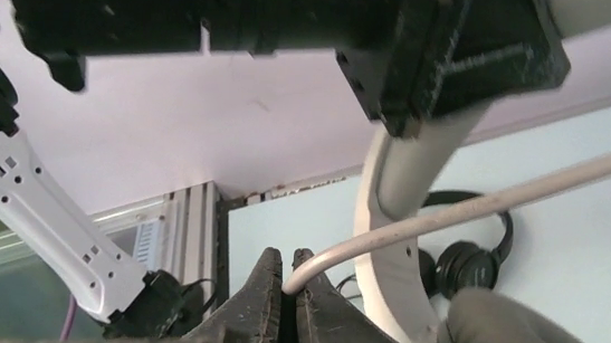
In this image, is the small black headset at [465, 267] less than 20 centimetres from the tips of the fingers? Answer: Nope.
